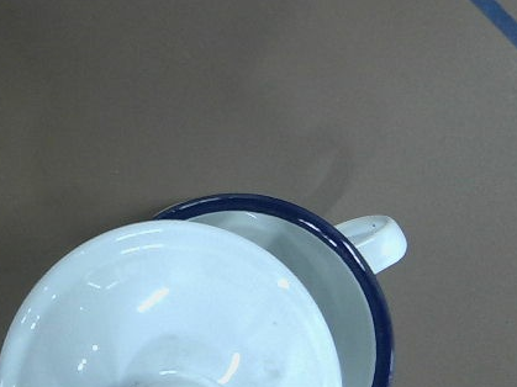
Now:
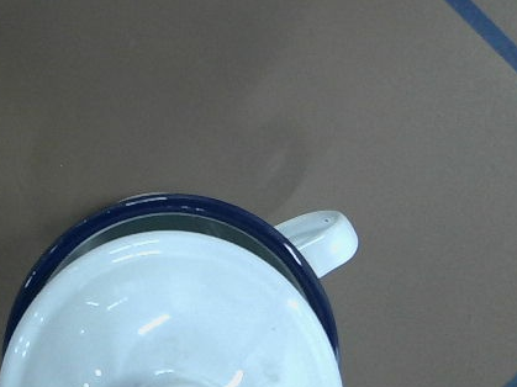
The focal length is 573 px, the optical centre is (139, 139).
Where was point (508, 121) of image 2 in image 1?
out of view
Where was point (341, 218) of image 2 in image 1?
[390, 222]
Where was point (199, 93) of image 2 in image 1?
[249, 103]
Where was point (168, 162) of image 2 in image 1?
[219, 169]
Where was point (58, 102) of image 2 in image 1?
[115, 111]
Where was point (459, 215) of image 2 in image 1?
[499, 224]
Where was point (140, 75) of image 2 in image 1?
[193, 86]
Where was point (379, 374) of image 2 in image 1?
[420, 374]
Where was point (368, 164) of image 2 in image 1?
[411, 174]
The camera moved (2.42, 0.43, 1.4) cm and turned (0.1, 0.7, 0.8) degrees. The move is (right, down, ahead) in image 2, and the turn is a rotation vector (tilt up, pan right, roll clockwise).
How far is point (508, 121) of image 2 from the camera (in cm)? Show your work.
Same point in image 1: out of view, so can't triangulate
Estimated depth: about 28.7 cm
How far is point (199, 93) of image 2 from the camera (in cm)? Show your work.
Same point in image 1: (249, 103)
Lens distortion: small
Corrected for the turn = (249, 103) rotated by (-0.1, -0.7, -0.8) degrees = (241, 103)
Parallax in x = 241 - 199 = 42 px
Pixels from centre = 241 - 139 = 102 px
Depth = (focal length * move right - pixels from centre * move ahead) / parallax = (573 * 2.42 - 102 * 1.4) / 42 = (1386.66 - 142.8) / 42 = 1243.86 / 42 = 29.6 cm
